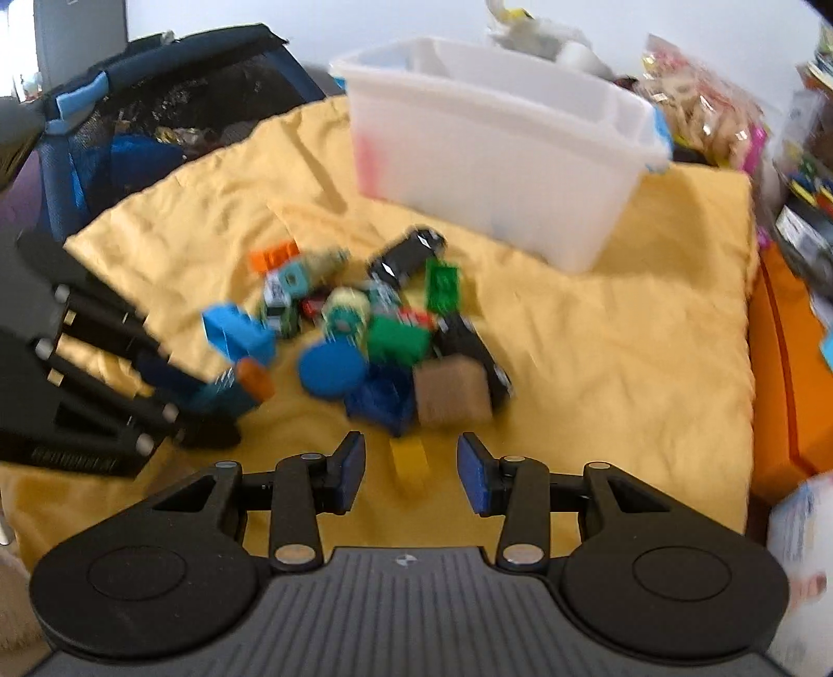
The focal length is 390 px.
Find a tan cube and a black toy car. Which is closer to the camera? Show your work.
Tan cube: at (452, 386), depth ~ 18.6 cm
Black toy car: at (403, 259), depth ~ 26.7 cm
Compare the depths: 18.6 < 26.7
Closer to the camera: tan cube
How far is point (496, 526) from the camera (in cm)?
16.8
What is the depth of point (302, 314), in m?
0.243
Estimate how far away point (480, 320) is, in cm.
25.3
